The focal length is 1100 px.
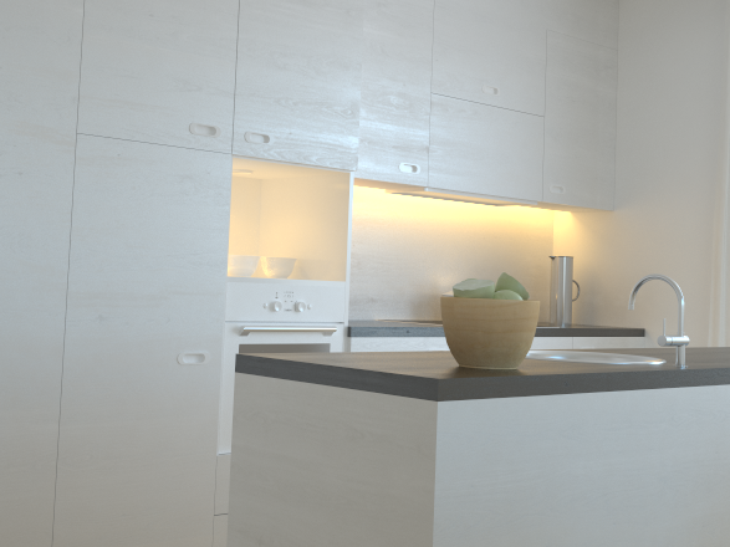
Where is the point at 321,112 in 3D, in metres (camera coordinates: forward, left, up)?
(4.12, 0.16, 0.61)

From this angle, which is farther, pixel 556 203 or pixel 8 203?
pixel 556 203

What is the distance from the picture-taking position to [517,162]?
206 inches

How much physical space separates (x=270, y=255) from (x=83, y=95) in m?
1.35

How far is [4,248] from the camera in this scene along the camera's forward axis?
3279mm

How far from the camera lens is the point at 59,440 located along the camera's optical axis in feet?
11.2

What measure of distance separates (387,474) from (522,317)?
0.43 metres

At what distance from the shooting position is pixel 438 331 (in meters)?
4.57

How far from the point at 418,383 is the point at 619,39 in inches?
166

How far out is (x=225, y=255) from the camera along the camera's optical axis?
383cm

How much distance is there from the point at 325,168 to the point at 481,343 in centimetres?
206

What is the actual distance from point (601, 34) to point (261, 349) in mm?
2775

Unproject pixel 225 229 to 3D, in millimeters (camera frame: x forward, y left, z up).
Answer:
(3829, 486, 155)

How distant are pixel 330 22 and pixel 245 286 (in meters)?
1.06

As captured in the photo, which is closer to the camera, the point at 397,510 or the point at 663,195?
the point at 397,510

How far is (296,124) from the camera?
403 centimetres

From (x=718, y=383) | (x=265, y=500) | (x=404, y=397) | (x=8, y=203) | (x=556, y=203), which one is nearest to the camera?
(x=404, y=397)

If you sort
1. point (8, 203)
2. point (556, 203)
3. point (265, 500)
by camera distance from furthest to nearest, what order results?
point (556, 203) > point (8, 203) > point (265, 500)

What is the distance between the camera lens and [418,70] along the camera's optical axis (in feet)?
15.6

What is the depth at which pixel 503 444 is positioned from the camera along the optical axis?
207 centimetres

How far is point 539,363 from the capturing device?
248cm

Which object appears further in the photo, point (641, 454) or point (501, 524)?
point (641, 454)

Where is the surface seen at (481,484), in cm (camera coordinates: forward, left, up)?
(203, -21, -38)
